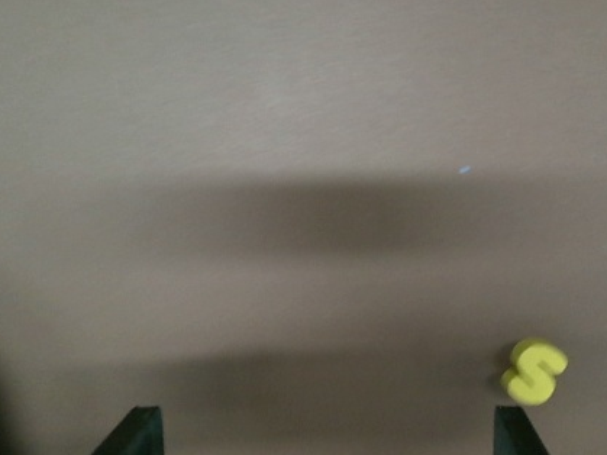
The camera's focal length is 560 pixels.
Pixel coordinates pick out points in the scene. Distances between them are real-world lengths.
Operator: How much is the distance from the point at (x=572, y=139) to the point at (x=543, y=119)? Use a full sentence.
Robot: The direct distance between the point at (x=572, y=139) and the point at (x=543, y=119) works out to 1.5cm.
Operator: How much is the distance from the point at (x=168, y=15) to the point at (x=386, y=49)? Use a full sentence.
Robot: The direct distance between the point at (x=168, y=15) and the point at (x=386, y=49) works out to 8.2cm.
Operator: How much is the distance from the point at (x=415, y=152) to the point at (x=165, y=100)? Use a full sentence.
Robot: The direct distance between the point at (x=415, y=152) and the point at (x=165, y=100) works out to 9.7cm.
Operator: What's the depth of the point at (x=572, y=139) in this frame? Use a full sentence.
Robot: The point at (x=572, y=139) lies at roughly 21.3cm from the camera.
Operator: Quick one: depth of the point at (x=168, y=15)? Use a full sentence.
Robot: The picture puts the point at (x=168, y=15) at a depth of 21.1cm.
